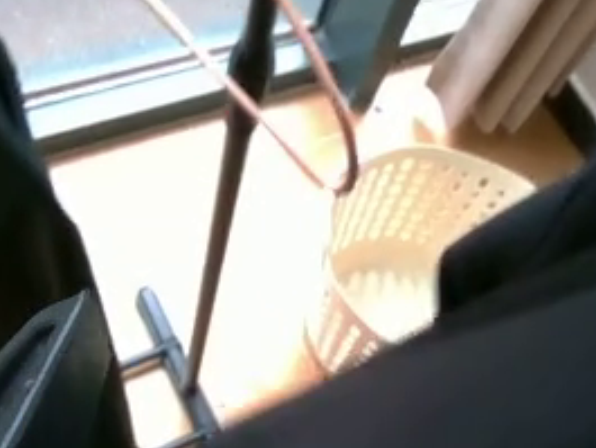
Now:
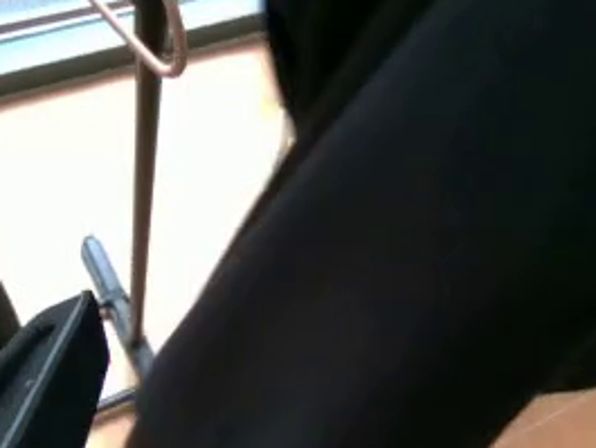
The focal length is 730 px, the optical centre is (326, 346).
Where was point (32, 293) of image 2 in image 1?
hidden
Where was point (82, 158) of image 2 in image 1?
[134, 210]
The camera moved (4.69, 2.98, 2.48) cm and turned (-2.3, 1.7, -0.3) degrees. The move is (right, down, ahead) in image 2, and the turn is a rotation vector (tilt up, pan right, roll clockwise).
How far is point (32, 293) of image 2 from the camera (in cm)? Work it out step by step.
In image 1: hidden, so can't triangulate
Depth by eye ≈ 124.6 cm
